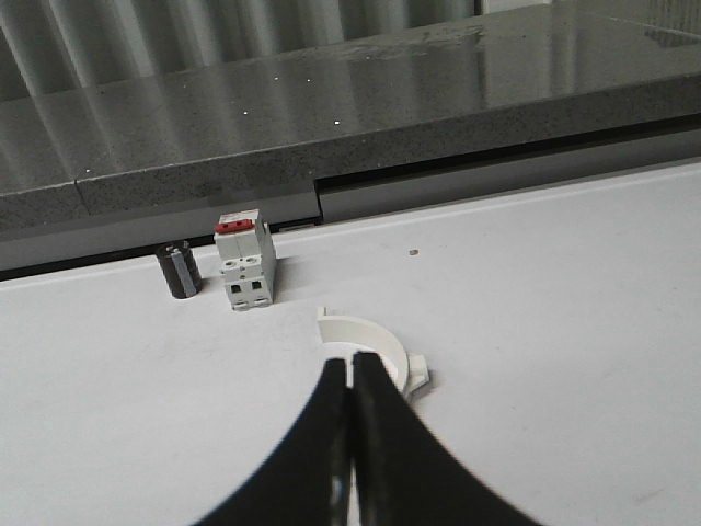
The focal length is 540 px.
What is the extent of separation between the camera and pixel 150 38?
41.88 inches

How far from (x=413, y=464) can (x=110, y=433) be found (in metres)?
0.35

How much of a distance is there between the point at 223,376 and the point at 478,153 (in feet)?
1.12

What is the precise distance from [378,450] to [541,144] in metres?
0.54

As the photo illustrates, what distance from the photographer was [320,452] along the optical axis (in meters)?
0.08

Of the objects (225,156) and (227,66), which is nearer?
(225,156)

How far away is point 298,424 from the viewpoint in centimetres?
8.6

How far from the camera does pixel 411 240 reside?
1.709ft

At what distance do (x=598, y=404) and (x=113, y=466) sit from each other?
0.30 m

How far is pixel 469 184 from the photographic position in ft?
1.87

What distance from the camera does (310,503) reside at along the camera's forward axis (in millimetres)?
65

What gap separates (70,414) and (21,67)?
94.6 centimetres

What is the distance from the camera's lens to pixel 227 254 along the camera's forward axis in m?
0.46

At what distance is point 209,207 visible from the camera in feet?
1.84

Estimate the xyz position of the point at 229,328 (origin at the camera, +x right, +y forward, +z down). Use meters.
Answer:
(-0.097, 0.445, 0.064)

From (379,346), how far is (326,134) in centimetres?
23.7

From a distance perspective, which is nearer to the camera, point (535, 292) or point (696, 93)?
point (535, 292)

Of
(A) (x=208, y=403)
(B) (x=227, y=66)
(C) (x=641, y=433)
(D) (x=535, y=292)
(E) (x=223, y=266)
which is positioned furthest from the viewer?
(B) (x=227, y=66)

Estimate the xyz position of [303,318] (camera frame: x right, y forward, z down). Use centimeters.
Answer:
(-3.5, 44.1, 5.6)

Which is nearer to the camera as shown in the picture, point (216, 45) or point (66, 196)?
point (66, 196)

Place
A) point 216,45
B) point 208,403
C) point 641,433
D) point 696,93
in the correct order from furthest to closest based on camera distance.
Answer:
point 216,45
point 696,93
point 208,403
point 641,433

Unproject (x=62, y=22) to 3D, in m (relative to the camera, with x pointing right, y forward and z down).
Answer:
(-0.540, 1.033, -0.432)

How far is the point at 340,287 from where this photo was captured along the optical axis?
472 millimetres
